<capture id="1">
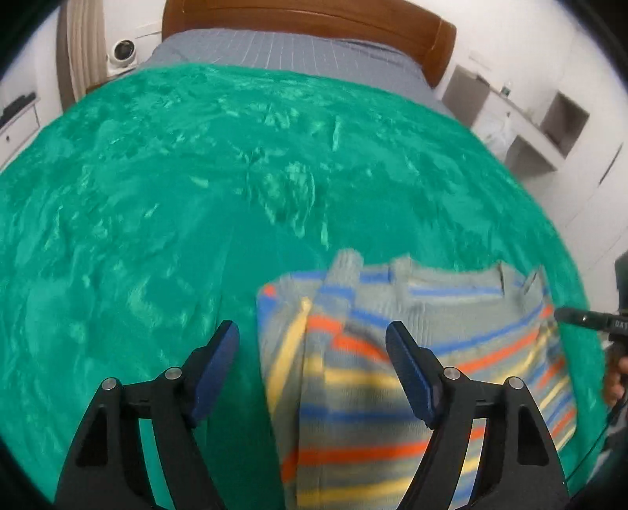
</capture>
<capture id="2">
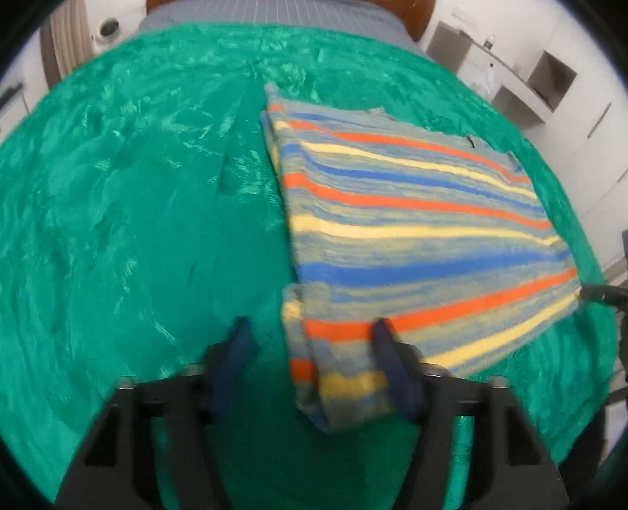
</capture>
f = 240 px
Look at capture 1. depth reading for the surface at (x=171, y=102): 33.4 centimeters
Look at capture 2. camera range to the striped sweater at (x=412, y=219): 15.7 centimeters
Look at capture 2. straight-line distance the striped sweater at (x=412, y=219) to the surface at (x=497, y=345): 11.2 centimeters
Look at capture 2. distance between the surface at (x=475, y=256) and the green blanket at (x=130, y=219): 24.3 centimeters
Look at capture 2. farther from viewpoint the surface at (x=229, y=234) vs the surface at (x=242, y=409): the surface at (x=229, y=234)
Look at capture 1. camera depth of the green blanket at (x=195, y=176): 22.3 centimeters
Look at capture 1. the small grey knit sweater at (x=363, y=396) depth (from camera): 13.4 centimeters
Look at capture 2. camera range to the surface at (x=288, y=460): 8.2 centimeters
